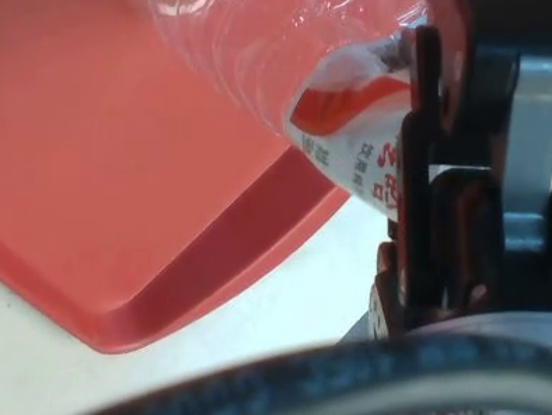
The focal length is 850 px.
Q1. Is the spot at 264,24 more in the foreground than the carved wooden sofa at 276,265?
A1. There isn't a carved wooden sofa in this view.

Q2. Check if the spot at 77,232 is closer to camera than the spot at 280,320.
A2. yes

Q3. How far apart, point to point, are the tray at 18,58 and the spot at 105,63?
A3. roughly 0.037 m

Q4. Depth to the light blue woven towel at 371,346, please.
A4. I don't see a light blue woven towel.

